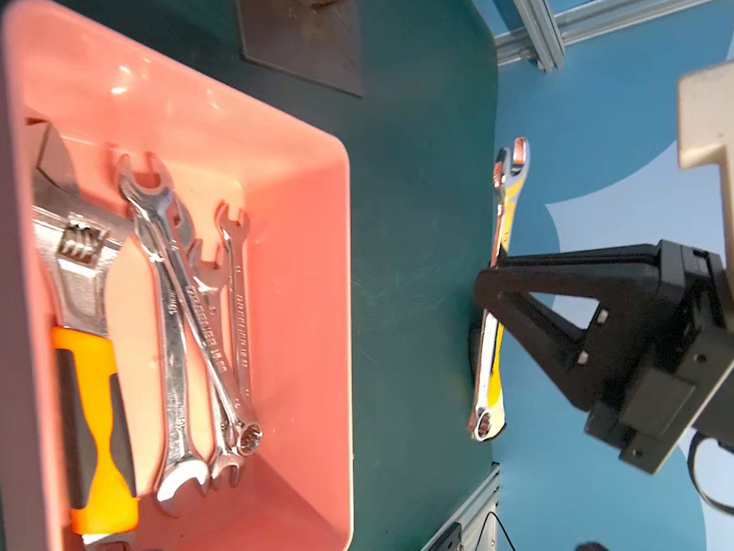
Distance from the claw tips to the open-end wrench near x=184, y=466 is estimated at 19 cm.
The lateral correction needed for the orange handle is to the left.
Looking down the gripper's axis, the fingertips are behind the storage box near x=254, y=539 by 10 cm.
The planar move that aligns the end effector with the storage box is 7 cm to the left and 15 cm down.
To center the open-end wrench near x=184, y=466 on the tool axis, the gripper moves 11 cm to the left and 10 cm down.
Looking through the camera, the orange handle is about 19 cm away.
